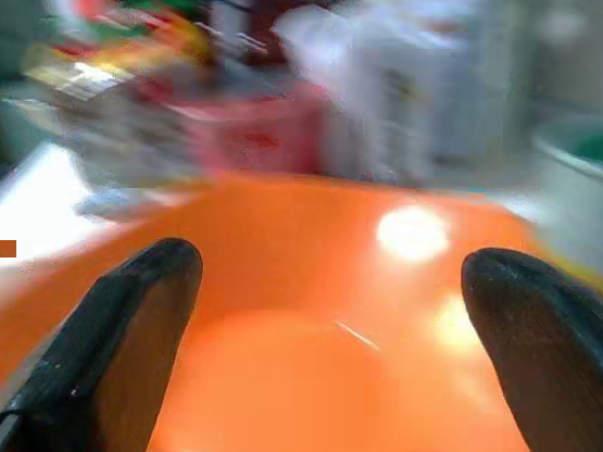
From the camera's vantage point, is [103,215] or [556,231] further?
[103,215]

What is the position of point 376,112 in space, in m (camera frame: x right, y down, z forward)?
(0.059, -0.090, 0.351)

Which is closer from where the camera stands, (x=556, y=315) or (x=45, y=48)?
(x=556, y=315)

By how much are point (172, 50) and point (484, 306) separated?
39.3 cm

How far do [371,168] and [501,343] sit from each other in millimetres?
301

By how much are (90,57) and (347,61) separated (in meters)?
0.249

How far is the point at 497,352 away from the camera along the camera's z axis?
0.295 ft

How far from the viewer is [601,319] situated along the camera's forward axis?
67mm

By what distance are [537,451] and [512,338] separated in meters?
0.019

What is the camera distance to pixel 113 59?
1.313 ft

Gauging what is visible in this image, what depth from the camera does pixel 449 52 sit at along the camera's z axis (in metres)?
0.371

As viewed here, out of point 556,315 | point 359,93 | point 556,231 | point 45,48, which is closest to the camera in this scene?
point 556,315

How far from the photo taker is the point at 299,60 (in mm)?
344

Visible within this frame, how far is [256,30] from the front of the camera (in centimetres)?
42.4

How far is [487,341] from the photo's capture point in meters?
0.094

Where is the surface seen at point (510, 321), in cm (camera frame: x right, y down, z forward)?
(4.0, 1.8, 8.4)

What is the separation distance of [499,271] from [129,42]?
428 mm

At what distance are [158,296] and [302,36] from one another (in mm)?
305

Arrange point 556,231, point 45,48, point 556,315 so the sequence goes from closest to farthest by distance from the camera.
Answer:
point 556,315 → point 556,231 → point 45,48

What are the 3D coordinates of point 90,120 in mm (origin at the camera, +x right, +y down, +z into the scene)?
(-200, -100, 414)

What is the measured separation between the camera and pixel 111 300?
0.225ft

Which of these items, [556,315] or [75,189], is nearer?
[556,315]

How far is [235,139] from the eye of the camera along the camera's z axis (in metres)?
0.354
